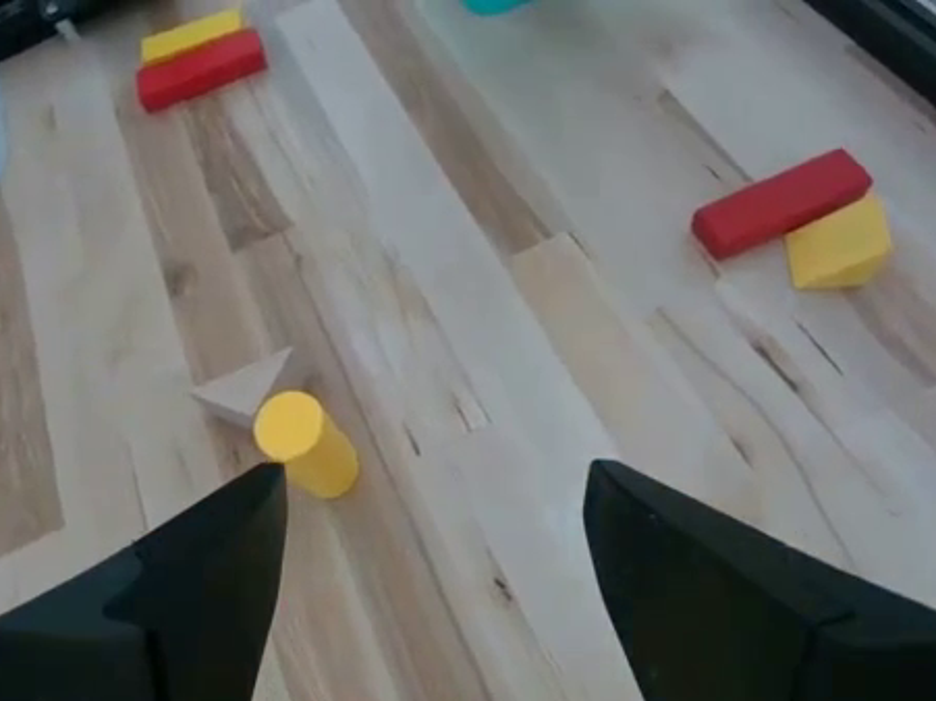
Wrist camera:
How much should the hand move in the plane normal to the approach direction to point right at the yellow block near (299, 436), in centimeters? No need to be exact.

4 cm to the left and 6 cm down

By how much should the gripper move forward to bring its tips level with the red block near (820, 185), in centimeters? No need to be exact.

23 cm

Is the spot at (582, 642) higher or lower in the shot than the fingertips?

lower

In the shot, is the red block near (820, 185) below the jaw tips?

no

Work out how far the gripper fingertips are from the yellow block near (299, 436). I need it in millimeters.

168 mm

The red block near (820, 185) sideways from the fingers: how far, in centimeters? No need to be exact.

20 cm to the right

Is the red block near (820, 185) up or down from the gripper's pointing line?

up

